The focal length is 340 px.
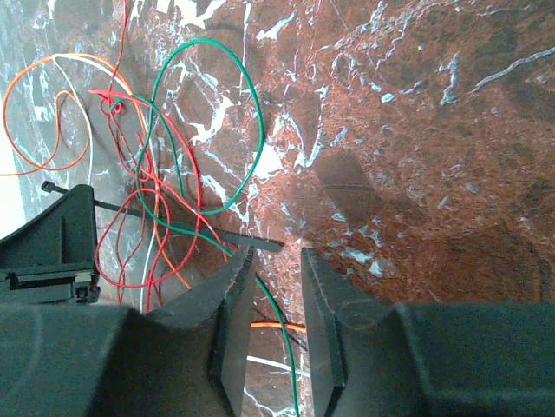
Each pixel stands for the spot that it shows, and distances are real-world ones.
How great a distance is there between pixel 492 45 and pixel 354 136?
0.05m

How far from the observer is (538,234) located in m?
0.09

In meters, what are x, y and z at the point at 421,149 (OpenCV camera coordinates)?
(0.047, -0.020, 0.111)

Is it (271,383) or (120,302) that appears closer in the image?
(271,383)

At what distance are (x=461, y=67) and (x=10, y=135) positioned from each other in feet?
2.13

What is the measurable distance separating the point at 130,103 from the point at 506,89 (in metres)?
0.23

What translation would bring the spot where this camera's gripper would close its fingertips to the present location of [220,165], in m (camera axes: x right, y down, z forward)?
(-0.026, -0.043, 0.036)

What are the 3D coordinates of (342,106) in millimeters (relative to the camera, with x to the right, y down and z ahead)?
(24, -39, 127)

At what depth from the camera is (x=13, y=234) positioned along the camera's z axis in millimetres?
232

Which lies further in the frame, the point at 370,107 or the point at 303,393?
the point at 303,393

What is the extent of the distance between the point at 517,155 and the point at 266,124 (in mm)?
98

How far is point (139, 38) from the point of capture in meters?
0.21

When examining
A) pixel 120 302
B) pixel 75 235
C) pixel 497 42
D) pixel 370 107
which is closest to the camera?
pixel 497 42

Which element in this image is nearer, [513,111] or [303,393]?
[513,111]

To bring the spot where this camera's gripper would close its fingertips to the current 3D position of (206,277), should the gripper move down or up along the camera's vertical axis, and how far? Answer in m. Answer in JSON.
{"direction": "down", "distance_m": 0.025}

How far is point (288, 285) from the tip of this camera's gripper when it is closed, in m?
0.03

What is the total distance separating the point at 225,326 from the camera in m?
0.07

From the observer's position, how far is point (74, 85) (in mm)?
305

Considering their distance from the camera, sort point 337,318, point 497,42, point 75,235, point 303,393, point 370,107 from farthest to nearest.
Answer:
point 75,235
point 303,393
point 370,107
point 497,42
point 337,318

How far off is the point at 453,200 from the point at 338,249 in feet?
0.17

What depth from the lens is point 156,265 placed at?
26.7 centimetres

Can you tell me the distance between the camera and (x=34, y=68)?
37.4 cm

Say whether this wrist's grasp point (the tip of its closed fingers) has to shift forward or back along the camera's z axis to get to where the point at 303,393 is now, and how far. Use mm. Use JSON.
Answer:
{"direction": "forward", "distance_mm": 29}

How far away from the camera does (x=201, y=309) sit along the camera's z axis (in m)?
0.08

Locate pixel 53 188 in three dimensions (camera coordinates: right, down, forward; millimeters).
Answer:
(-185, -18, 275)

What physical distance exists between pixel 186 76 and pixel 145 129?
0.06 meters

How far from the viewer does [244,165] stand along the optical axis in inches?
6.78
